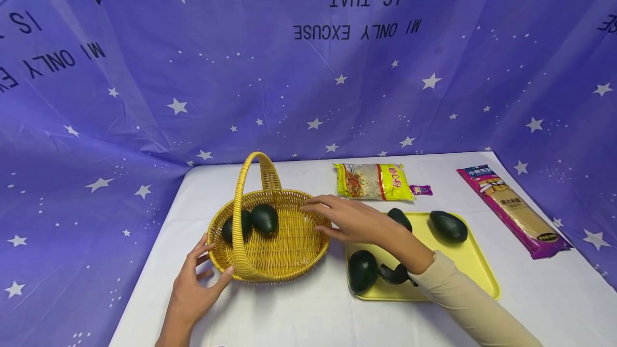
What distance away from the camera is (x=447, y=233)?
51.2 cm

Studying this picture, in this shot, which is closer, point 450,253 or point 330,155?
point 450,253

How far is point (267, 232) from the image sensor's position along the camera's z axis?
1.713 feet

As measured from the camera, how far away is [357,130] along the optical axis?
2.230ft

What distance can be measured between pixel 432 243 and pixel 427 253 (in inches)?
7.48

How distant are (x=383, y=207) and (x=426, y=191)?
0.136m

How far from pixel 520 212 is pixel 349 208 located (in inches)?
19.42

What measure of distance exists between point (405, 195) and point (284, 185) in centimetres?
35.1

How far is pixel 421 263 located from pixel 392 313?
176 mm

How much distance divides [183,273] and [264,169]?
0.263 meters

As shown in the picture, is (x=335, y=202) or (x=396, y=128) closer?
(x=335, y=202)

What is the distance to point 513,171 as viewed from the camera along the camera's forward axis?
0.681 m

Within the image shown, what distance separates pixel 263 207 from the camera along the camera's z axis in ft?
1.812

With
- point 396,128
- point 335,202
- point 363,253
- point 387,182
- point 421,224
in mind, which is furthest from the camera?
point 396,128

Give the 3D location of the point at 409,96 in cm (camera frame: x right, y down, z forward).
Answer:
(26.9, -23.1, 61.0)

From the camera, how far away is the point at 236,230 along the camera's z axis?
0.307 m

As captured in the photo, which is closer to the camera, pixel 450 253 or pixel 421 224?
pixel 450 253

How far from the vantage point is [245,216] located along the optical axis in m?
0.544

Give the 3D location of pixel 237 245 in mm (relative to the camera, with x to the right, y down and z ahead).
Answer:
(-99, 109, 308)

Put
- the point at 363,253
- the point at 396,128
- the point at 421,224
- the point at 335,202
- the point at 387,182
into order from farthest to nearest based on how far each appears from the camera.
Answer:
the point at 396,128 → the point at 387,182 → the point at 421,224 → the point at 363,253 → the point at 335,202

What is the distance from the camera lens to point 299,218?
582 millimetres

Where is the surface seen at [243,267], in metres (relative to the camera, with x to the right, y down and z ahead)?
(-0.095, 0.150, 0.326)

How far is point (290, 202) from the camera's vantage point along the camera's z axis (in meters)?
0.584
